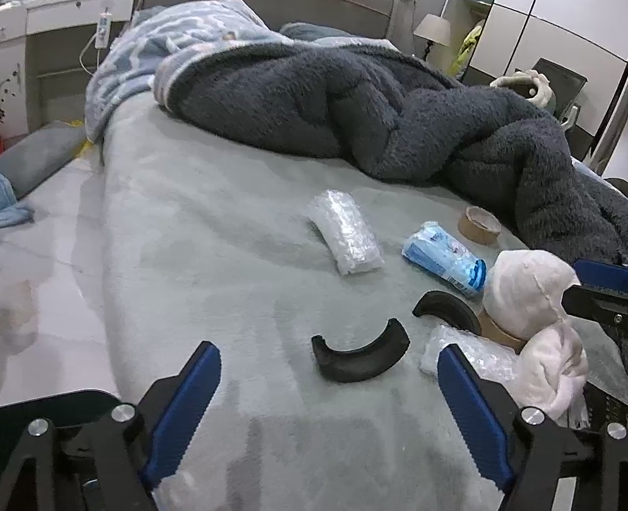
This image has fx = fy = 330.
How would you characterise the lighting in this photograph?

The scene is evenly lit by what appears to be indoor lighting.

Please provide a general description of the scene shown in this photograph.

The photograph shows a bed in a bedroom, with a fluffy dark grey blanket bunched up across it. Several small items lie on the sheet, including curved black pieces, clear bubble-wrapped items, a blue and white packet and a pale plush item. Gripper fingers with blue pads are visible in the foreground.

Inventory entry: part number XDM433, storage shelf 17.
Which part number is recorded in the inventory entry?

XDM433

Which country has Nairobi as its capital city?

Kenya

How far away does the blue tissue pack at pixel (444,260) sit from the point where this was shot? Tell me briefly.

Maybe 9.8 inches.

